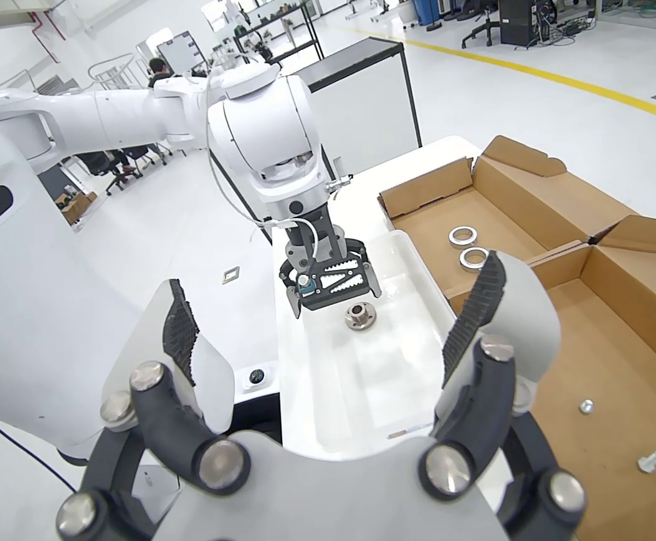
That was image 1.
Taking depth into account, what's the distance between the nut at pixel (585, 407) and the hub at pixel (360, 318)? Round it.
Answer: approximately 12 in
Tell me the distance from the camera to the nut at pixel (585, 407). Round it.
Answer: approximately 13 in
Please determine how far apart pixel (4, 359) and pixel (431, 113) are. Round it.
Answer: approximately 116 in
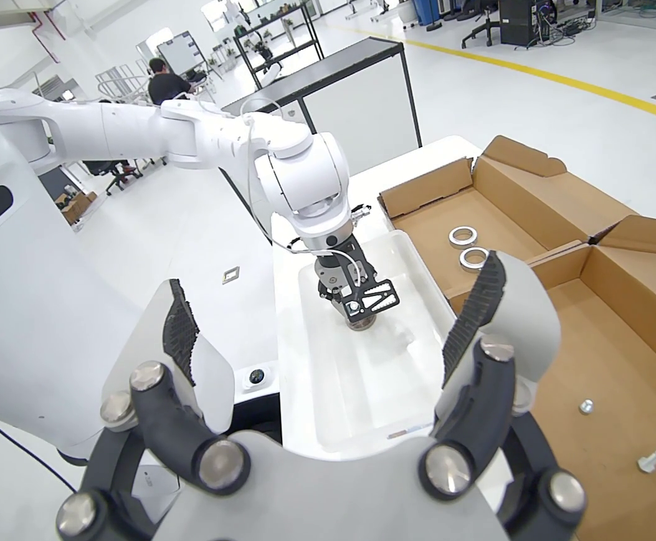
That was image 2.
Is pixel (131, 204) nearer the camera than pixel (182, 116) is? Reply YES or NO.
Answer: NO
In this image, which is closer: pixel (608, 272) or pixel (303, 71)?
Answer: pixel (608, 272)
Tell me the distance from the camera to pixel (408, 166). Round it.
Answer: approximately 32 in
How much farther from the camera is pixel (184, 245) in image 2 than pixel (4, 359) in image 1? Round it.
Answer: 89 in
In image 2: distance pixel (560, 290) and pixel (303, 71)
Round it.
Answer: approximately 46 in
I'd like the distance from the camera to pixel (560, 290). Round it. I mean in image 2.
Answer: approximately 17 in
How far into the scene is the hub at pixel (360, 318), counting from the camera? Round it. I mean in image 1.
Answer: approximately 20 in
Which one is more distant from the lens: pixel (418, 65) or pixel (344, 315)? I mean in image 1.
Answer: pixel (418, 65)
